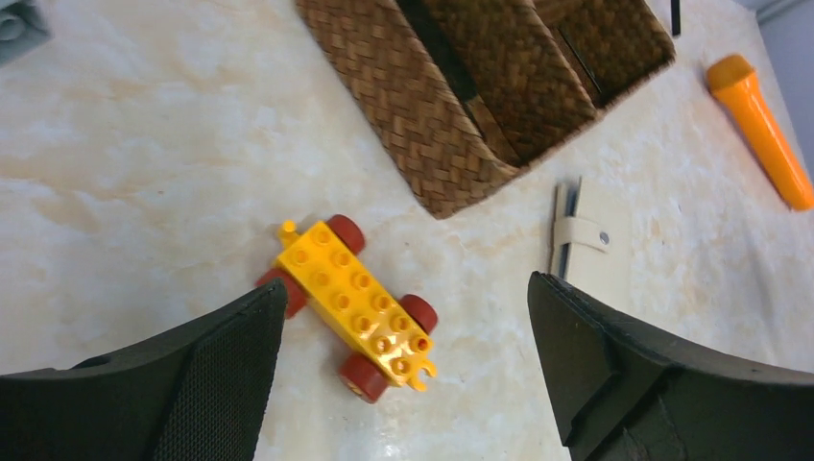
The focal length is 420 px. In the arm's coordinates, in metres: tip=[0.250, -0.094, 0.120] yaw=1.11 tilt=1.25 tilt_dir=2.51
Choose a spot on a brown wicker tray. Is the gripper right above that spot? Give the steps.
Brown wicker tray: pixel (482, 77)
Where the gripper would land: (345, 313)
Offset right in the picture ~ 0.105 m
Offset up in the picture ~ 0.196 m
Picture right, in the arm's axes = (cos(yaw), sin(yaw)) = (cos(1.11), sin(1.11)) = (0.445, 0.896)
Picture up, in the arm's axes = (-sin(yaw), cos(yaw)) = (-0.896, 0.445)
Move = offset right * picture right + offset up * picture up = 0.105 * (0.445, 0.896) + 0.196 * (-0.896, 0.445) = (-0.129, 0.181) m
New position = tip + move = (0.250, -0.094) + (-0.129, 0.181) = (0.121, 0.087) m
Length of the move = sqrt((-0.129)**2 + 0.181**2) = 0.222 m
Lined up (within 0.02 m)? 0.222 >= 0.02, so no
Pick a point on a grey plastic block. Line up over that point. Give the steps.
Grey plastic block: pixel (24, 29)
Where the gripper would land: (345, 313)
Offset right in the picture ~ -0.166 m
Offset up in the picture ~ 0.127 m
Picture right, in the arm's axes = (cos(yaw), sin(yaw)) = (cos(1.11), sin(1.11)) = (0.445, 0.896)
Picture up, in the arm's axes = (-sin(yaw), cos(yaw)) = (-0.896, 0.445)
Move = offset right * picture right + offset up * picture up = -0.166 * (0.445, 0.896) + 0.127 * (-0.896, 0.445) = (-0.188, -0.092) m
New position = tip + move = (0.250, -0.094) + (-0.188, -0.092) = (0.062, -0.186) m
Length of the move = sqrt((-0.188)**2 + (-0.092)**2) = 0.209 m
Already lined up (within 0.02 m)? 0.209 >= 0.02, so no
